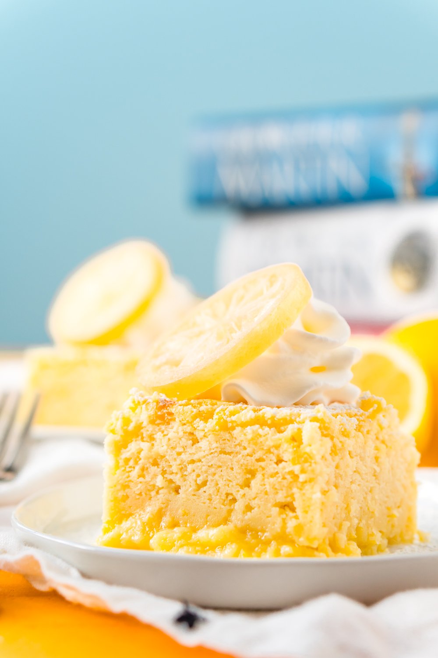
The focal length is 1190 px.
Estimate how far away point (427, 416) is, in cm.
43.1
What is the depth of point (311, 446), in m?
0.298
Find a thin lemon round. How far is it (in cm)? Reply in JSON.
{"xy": [225, 331], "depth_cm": 32.2}
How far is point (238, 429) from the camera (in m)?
0.307
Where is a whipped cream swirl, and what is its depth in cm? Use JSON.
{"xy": [300, 364], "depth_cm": 33.6}
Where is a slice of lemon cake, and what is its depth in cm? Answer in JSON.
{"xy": [256, 437], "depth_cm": 30.5}
